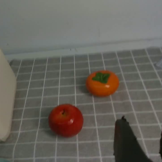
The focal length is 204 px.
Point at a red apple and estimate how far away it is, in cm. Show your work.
Pixel: (66, 120)
Edge pixels: (50, 112), (82, 128)
Size in the image = sqrt((82 - 50)**2 + (128 - 112)**2) = 36 px
Actual size ~ 7.8 cm
Depth = focal length * actual size / size in the image = 204 * 7.8 / 36 = 44.2 cm
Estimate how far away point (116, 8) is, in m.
0.64
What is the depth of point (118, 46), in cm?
70.5
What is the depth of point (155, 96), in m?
0.53
